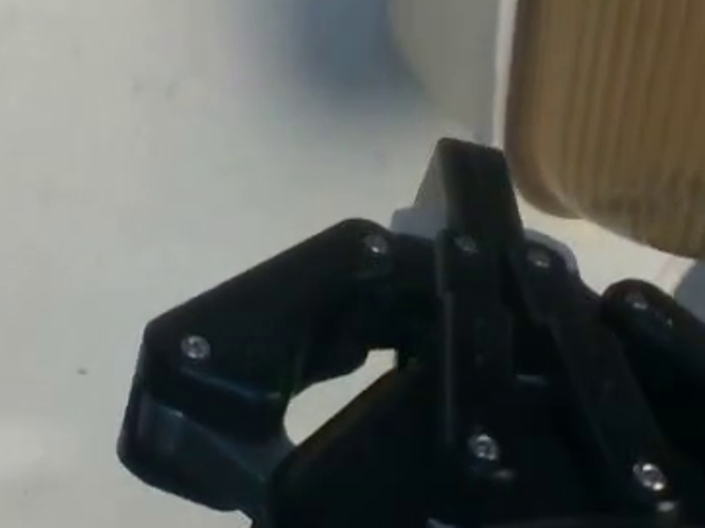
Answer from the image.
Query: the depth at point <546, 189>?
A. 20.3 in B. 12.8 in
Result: A
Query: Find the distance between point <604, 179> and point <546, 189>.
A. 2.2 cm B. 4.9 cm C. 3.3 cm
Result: C
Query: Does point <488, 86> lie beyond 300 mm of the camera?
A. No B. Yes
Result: B
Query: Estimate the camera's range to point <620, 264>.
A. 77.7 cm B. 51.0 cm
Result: A
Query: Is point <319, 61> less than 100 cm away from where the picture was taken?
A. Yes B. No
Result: A
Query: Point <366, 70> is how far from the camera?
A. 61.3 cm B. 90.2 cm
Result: A
